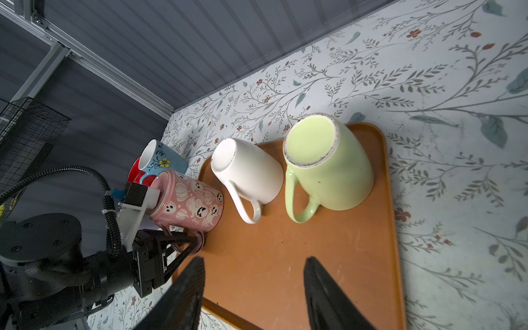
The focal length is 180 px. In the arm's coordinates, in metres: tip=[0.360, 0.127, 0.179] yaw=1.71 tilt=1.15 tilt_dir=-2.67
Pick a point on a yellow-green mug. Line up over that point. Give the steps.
Yellow-green mug: at (325, 155)
Going straight down, the gripper lands at: (343, 281)
Offset right in the image ≈ 0.033 m (measured parallel to the ground, though from here the point appears left of the landing spot)
Offset up in the image ≈ 0.084 m
Image right, in the arm's axes = (cos(yaw), sin(yaw)) = (cos(1.71), sin(1.71)) = (-0.139, 0.990)
Image up, in the arm's axes = (-sin(yaw), cos(yaw)) = (-0.990, -0.139)
Move = offset right × image right + offset up × image up = 0.033 × (-0.139, 0.990) + 0.084 × (-0.990, -0.139) = (-0.088, 0.021) m
New position = tip + move = (0.360, 0.127) + (-0.088, 0.021) = (0.272, 0.148) m
Length of the move = √((-0.088)² + 0.021²) = 0.090 m
Already lined up (within 0.02 m)? 0.090 ≥ 0.02, so no
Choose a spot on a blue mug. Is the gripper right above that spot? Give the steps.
Blue mug: at (160, 158)
Going straight down, the gripper lands at: (343, 281)
Offset right in the image ≈ -0.356 m
Offset up in the image ≈ 0.248 m
Image right, in the arm's axes = (cos(yaw), sin(yaw)) = (cos(1.71), sin(1.71)) = (-0.139, 0.990)
Image up, in the arm's axes = (-sin(yaw), cos(yaw)) = (-0.990, -0.139)
Move = offset right × image right + offset up × image up = -0.356 × (-0.139, 0.990) + 0.248 × (-0.990, -0.139) = (-0.196, -0.387) m
New position = tip + move = (0.360, 0.127) + (-0.196, -0.387) = (0.164, -0.260) m
Length of the move = √((-0.196)² + (-0.387)²) = 0.434 m
Lined up (within 0.02 m)? 0.434 ≥ 0.02, so no
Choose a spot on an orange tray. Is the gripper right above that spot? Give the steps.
Orange tray: at (255, 257)
Going straight down, the gripper lands at: (343, 281)
Offset right in the image ≈ -0.122 m
Offset up in the image ≈ 0.032 m
Image right, in the arm's axes = (cos(yaw), sin(yaw)) = (cos(1.71), sin(1.71)) = (-0.139, 0.990)
Image up, in the arm's axes = (-sin(yaw), cos(yaw)) = (-0.990, -0.139)
Move = offset right × image right + offset up × image up = -0.122 × (-0.139, 0.990) + 0.032 × (-0.990, -0.139) = (-0.015, -0.125) m
New position = tip + move = (0.360, 0.127) + (-0.015, -0.125) = (0.345, 0.002) m
Length of the move = √((-0.015)² + (-0.125)²) = 0.126 m
Lined up (within 0.02 m)? 0.126 ≥ 0.02, so no
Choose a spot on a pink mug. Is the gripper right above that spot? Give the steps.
Pink mug: at (189, 206)
Going straight down, the gripper lands at: (343, 281)
Offset right in the image ≈ -0.213 m
Offset up in the image ≈ 0.105 m
Image right, in the arm's axes = (cos(yaw), sin(yaw)) = (cos(1.71), sin(1.71)) = (-0.139, 0.990)
Image up, in the arm's axes = (-sin(yaw), cos(yaw)) = (-0.990, -0.139)
Move = offset right × image right + offset up × image up = -0.213 × (-0.139, 0.990) + 0.105 × (-0.990, -0.139) = (-0.074, -0.225) m
New position = tip + move = (0.360, 0.127) + (-0.074, -0.225) = (0.286, -0.098) m
Length of the move = √((-0.074)² + (-0.225)²) = 0.237 m
Lined up (within 0.02 m)? 0.237 ≥ 0.02, so no
